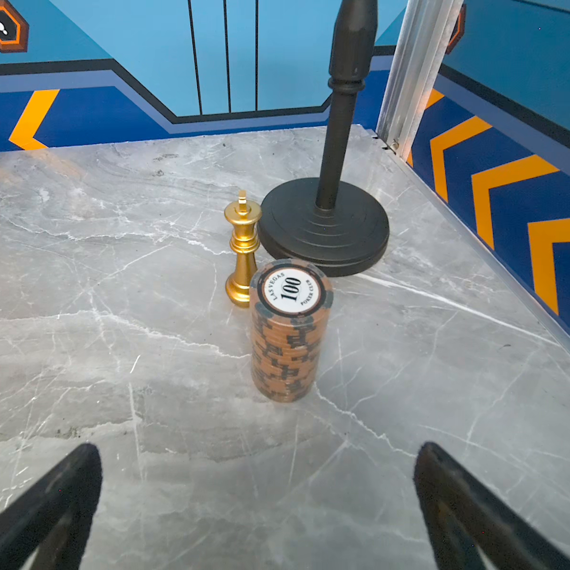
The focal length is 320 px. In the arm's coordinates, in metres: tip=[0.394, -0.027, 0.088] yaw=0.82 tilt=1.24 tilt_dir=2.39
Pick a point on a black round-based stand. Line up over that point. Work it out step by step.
Black round-based stand: at (325, 232)
Going straight down, the gripper lands at: (258, 519)
Error right in the image ≈ 0.052 m
Error up in the image ≈ 0.180 m
Image right, in the arm's axes = (cos(yaw), sin(yaw)) = (cos(0.82), sin(0.82)) = (0.682, 0.731)
Image up, in the arm's axes = (-sin(yaw), cos(yaw)) = (-0.731, 0.682)
Move = error right · image right + error up · image up = 0.052 · (0.682, 0.731) + 0.180 · (-0.731, 0.682) = (-0.096, 0.161) m
New position = tip + move = (0.394, -0.027) + (-0.096, 0.161) = (0.298, 0.134) m
Distance to move = √((-0.096)² + 0.161²) = 0.187 m
Lined up before the move (within 0.02 m)? 0.187 ≥ 0.02, so no
